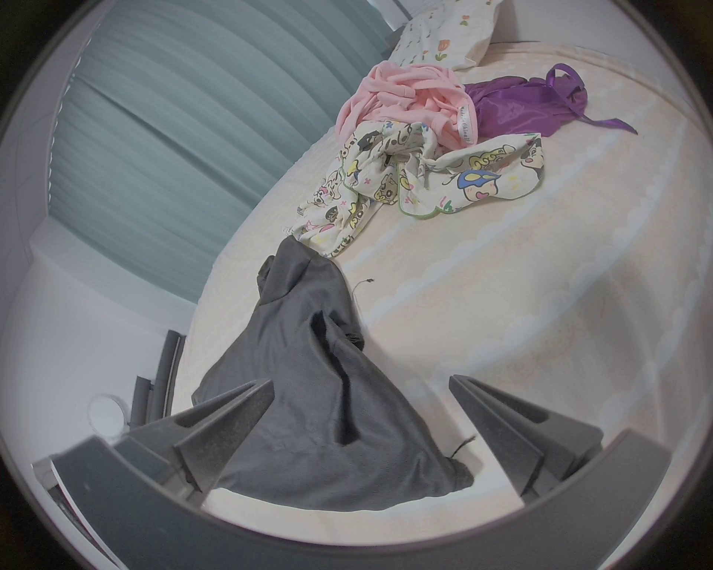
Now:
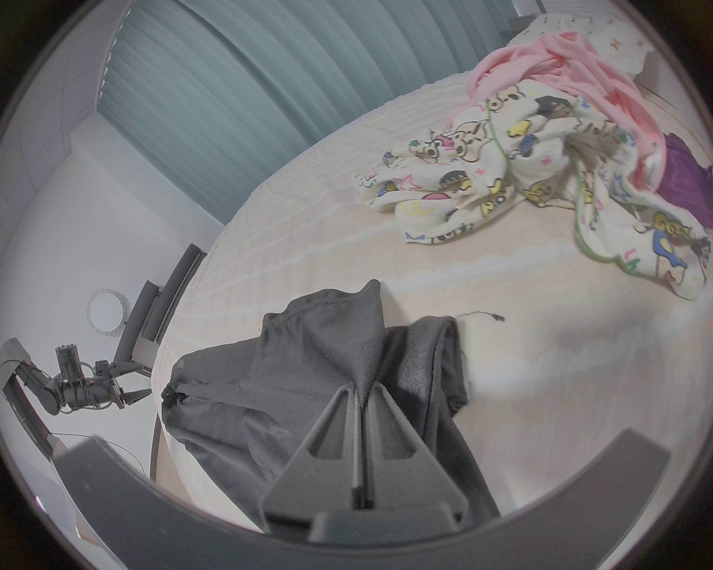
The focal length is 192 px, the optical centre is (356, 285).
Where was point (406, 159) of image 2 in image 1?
[308, 208]
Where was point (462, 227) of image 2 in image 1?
[344, 240]
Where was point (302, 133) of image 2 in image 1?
[242, 200]
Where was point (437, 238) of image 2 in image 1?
[333, 252]
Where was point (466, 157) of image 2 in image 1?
[335, 196]
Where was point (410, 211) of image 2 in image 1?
[316, 242]
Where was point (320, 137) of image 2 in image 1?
[258, 199]
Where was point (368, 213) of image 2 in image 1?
hidden
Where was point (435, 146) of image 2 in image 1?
[319, 195]
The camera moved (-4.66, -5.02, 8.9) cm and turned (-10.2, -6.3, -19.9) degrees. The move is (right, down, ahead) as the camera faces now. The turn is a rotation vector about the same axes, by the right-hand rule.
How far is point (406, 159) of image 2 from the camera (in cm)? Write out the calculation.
In image 1: (308, 208)
Lens distortion: too large to triangulate
Depth by eye ≈ 18.2 cm
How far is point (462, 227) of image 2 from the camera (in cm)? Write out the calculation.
In image 1: (344, 240)
Lens distortion: too large to triangulate
Depth by eye ≈ 13.7 cm
